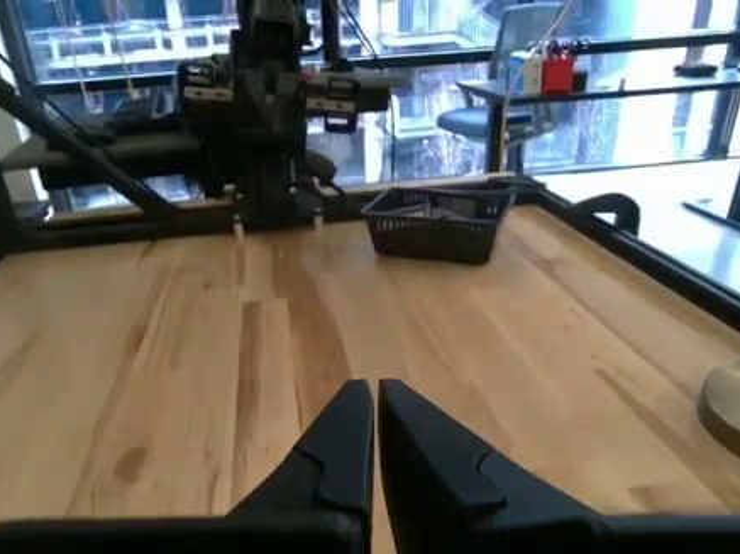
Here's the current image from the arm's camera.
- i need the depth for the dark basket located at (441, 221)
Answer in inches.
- It's roughly 23.2 in from the lens.
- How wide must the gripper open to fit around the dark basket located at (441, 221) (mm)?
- Roughly 141 mm.
